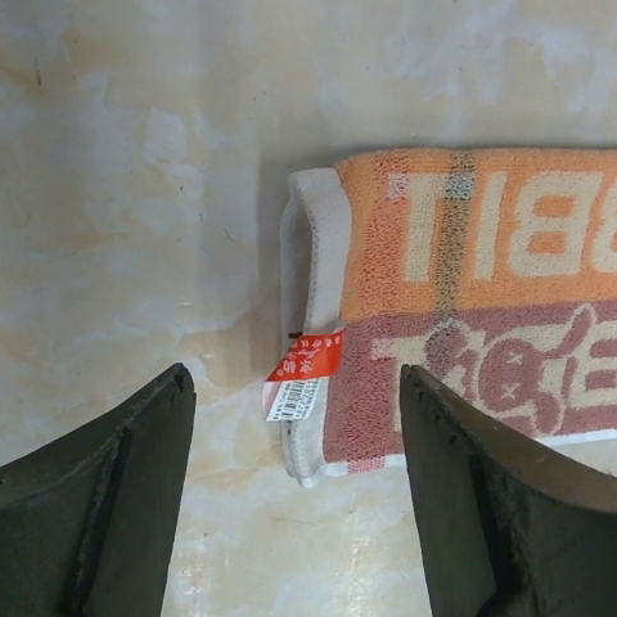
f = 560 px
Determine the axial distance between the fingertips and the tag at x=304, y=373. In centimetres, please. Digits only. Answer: 2.3
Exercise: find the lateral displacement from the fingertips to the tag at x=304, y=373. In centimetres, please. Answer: 0.3 to the right
